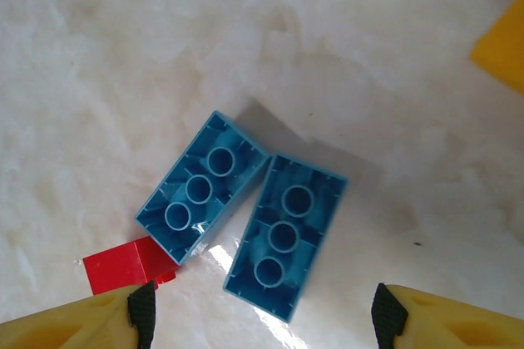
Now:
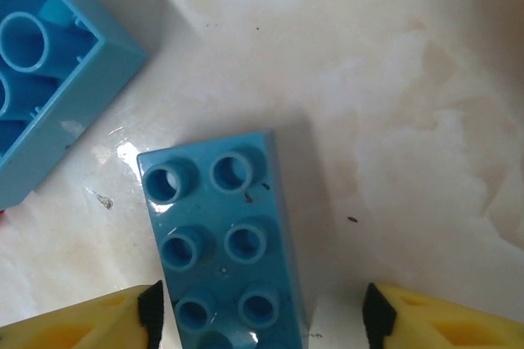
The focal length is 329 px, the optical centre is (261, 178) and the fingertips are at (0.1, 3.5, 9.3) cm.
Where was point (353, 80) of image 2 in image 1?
[403, 158]
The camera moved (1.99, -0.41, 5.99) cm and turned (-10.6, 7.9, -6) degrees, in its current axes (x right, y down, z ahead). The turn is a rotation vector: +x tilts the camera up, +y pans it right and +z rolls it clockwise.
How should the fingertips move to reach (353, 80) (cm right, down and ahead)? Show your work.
In image 1: (403, 158)
Lens distortion: small
With the camera's turn undone = (403, 158) rotated by (10.6, -7.9, 6) degrees = (359, 111)
Parallax in y = 111 - 80 = 31 px
Pixels from centre = 111 - 178 = -67 px
Depth = (focal length * move down - pixels from centre * move ahead) / parallax = (329 * (-0.41) - (-67) * 5.99) / 31 = (-134.89 - (-401.33)) / 31 = 266.44 / 31 = 8.6 cm
Right of the camera = (x - centre x) * depth / focal length = (353 - 261) * 8.6 / 329 = 2.4 cm
Down from the camera = (y - centre y) * depth / focal length = (80 - 178) * 8.6 / 329 = -2.6 cm
Offset = (right, down, depth) - fingertips = (2.4, -2.6, 8.6) - (0.1, 3.5, 9.3) = (2.3, -6.1, -0.7) cm
If I closed now, would that point be between the fingertips? no
